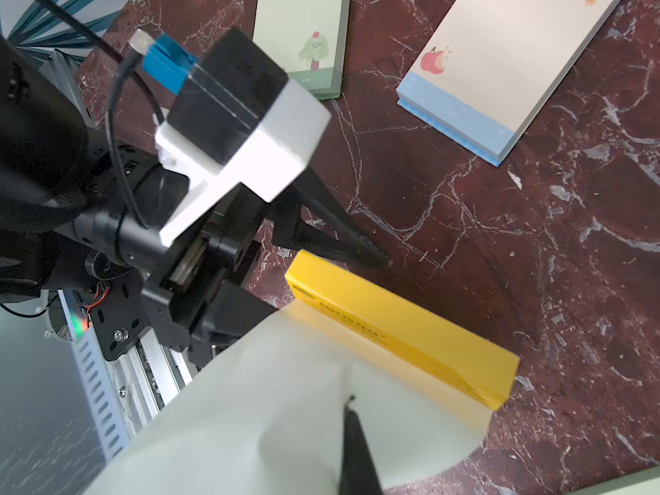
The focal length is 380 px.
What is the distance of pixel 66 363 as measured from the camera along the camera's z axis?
432mm

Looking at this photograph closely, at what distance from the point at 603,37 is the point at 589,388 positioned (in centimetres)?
21.0

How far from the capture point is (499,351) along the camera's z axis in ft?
0.451

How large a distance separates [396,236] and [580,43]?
0.553 ft

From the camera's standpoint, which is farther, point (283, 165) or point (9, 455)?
point (9, 455)

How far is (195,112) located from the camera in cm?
12.0

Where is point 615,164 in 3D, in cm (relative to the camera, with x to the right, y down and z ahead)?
(17.9, -4.9, 23.4)

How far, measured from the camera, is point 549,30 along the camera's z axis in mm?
242

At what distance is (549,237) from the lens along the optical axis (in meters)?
0.247

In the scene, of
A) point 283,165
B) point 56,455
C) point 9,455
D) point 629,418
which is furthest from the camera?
point 9,455

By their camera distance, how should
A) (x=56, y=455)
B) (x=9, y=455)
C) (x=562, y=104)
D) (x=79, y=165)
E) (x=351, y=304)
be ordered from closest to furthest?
1. (x=351, y=304)
2. (x=79, y=165)
3. (x=562, y=104)
4. (x=56, y=455)
5. (x=9, y=455)

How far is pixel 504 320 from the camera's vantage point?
0.833 feet

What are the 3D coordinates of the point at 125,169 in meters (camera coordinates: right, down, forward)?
(-0.103, -0.037, 0.190)

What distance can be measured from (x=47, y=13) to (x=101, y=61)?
0.336ft

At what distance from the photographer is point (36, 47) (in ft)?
1.660

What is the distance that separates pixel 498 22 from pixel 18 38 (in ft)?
1.931

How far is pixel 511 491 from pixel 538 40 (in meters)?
0.268

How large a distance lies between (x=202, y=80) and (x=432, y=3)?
0.848ft

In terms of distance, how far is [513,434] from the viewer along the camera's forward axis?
0.247m

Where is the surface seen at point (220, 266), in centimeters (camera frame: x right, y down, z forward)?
(-5.2, 0.7, 18.4)

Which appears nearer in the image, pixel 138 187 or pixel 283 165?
pixel 283 165

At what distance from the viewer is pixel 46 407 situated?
43.7 centimetres

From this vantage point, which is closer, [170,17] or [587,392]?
[587,392]
